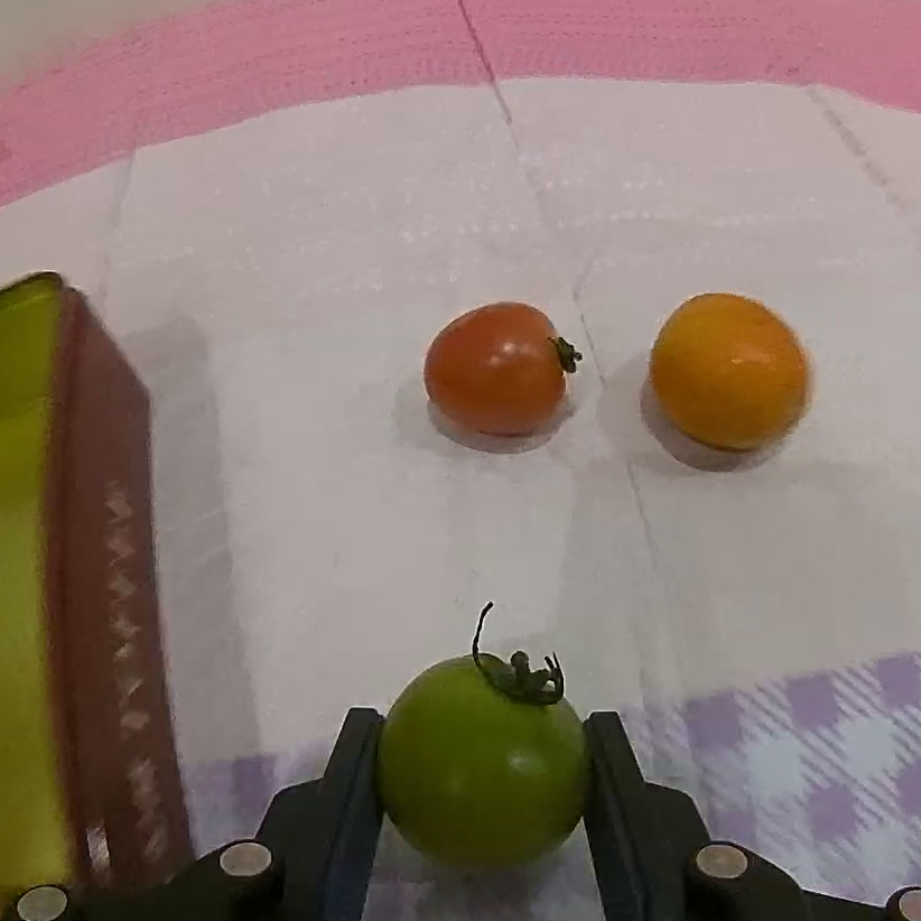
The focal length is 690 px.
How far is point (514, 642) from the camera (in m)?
0.151
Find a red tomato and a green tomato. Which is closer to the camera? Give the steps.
Red tomato: at (498, 368), depth ≈ 15.1 cm
Green tomato: at (486, 777), depth ≈ 9.7 cm
Compare the depths: 9.7 < 15.1
Closer: green tomato
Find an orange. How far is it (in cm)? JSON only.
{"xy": [727, 370], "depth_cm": 14.3}
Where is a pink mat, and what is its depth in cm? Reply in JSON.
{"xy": [588, 31], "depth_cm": 25.2}
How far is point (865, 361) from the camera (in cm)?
17.7
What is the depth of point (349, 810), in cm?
8.8
